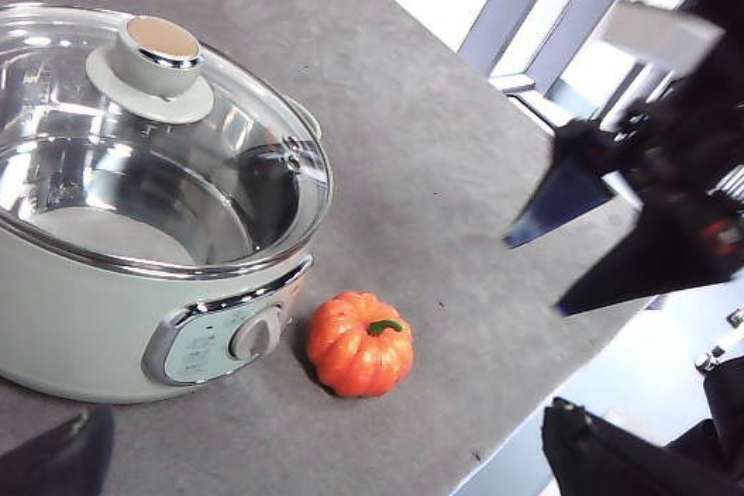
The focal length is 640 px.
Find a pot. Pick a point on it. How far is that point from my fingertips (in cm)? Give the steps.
Where the fingertips would meet: pixel (331, 421), depth ≈ 13.3 cm
Pot: pixel (82, 292), depth ≈ 31.4 cm
Forward = object depth − fingertip depth = 31.4 − 13.3 = 18.1 cm
Right of the fingertips ≈ -12.2 cm
Down from the fingertips ≈ -2.7 cm
Distance = √(forward² + right² + down²) = √(18.1² + (-12.2)² + (-2.7)²) = 22.0 cm
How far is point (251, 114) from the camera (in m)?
0.470
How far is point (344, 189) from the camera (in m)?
0.677
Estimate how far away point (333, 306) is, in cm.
48.4
